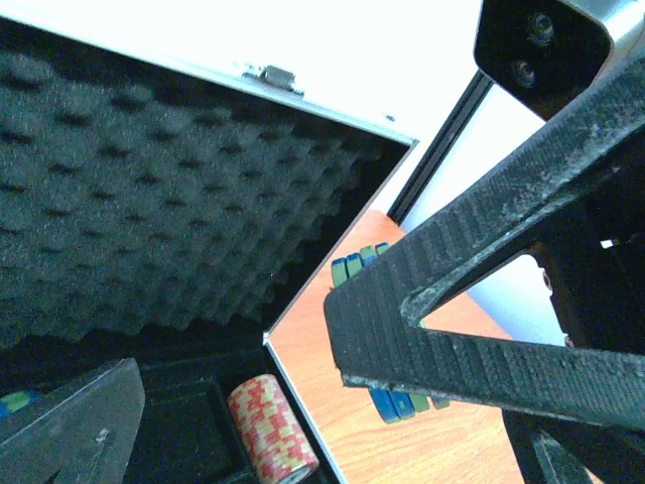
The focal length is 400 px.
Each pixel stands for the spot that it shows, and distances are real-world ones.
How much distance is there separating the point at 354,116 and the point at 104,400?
158 mm

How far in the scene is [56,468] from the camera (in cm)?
6.8

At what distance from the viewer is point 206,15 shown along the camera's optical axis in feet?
1.408

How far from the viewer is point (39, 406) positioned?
6.9 centimetres

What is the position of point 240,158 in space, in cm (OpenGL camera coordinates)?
(-3.9, 4.3, -19.8)

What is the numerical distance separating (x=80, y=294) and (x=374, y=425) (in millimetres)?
267

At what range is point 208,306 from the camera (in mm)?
290

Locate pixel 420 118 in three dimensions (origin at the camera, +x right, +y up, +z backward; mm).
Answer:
(187, 230, -719)

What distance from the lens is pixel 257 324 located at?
1.074 ft

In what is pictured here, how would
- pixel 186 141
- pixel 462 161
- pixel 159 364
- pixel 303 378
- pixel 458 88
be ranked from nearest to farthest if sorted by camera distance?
pixel 186 141, pixel 159 364, pixel 303 378, pixel 458 88, pixel 462 161

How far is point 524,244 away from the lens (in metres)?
0.118

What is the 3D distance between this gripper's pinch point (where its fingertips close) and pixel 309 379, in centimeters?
28.7

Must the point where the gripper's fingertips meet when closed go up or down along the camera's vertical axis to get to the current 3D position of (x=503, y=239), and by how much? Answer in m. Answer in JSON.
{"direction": "up", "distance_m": 0.035}

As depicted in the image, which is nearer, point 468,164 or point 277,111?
point 277,111

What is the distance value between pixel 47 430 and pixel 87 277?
17.0 cm

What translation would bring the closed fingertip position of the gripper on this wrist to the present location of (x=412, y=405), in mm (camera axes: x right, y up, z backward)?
(18, 2, 16)

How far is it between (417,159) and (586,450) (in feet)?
2.565

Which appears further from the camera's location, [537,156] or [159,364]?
[159,364]

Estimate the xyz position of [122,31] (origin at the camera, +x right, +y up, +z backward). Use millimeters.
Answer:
(-64, 70, -128)

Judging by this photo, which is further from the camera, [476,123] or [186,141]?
[476,123]

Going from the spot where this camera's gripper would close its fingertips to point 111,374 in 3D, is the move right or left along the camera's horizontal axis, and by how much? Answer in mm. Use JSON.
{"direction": "left", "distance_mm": 45}

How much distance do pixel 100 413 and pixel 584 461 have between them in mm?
90

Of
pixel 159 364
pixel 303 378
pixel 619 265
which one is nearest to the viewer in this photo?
pixel 619 265

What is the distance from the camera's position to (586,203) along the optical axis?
0.378 feet

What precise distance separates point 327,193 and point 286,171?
0.119 feet

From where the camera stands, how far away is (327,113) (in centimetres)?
18.0

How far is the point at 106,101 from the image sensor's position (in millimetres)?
148
